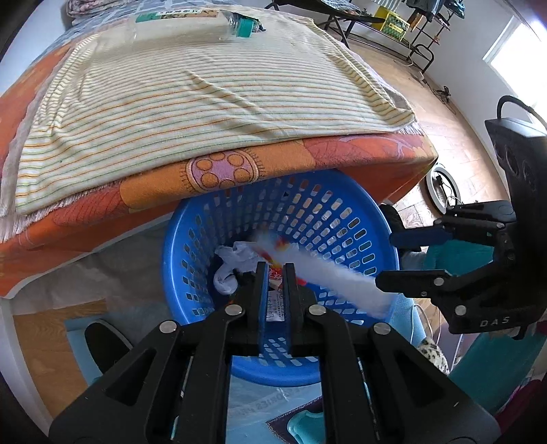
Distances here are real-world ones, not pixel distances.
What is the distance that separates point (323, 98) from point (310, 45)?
191mm

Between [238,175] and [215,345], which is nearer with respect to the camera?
[215,345]

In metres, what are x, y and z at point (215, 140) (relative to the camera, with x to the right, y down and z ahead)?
(-0.046, -0.059, 0.155)

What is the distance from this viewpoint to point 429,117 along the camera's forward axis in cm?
107.4

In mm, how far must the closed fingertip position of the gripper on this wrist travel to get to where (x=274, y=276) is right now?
236

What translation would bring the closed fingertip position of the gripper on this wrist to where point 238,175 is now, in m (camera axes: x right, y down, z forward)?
(-0.027, -0.065, 0.024)

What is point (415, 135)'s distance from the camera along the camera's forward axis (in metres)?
0.281

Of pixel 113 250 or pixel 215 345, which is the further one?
pixel 113 250

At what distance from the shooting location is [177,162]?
0.143m

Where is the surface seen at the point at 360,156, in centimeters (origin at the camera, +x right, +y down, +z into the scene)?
(9.0, -6.2, 20.1)

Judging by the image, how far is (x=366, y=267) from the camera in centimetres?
25.3

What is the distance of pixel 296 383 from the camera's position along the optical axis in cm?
13.6

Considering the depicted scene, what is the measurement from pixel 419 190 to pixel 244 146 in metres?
0.778

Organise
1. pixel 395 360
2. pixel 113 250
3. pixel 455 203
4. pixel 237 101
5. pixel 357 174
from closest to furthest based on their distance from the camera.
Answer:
1. pixel 395 360
2. pixel 237 101
3. pixel 357 174
4. pixel 113 250
5. pixel 455 203

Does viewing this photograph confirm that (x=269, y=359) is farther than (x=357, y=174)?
No

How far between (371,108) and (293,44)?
174 millimetres

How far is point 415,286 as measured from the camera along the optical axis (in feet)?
0.363

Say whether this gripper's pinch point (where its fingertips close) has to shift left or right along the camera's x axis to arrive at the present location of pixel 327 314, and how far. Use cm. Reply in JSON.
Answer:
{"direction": "right", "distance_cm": 2.1}

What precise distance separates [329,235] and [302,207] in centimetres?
6.3

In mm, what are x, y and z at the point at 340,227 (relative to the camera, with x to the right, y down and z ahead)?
(96, 17, 297)

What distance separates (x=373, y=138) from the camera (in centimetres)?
22.1

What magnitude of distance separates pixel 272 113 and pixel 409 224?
618 mm

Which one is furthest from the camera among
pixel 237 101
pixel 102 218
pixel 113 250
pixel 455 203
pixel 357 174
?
pixel 455 203

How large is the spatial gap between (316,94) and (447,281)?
0.740 feet

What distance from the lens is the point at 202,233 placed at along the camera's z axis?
25.8 centimetres

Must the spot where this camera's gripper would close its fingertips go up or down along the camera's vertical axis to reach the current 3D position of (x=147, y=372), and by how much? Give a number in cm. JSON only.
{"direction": "down", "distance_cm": 1.8}

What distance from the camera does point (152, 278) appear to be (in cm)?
36.5
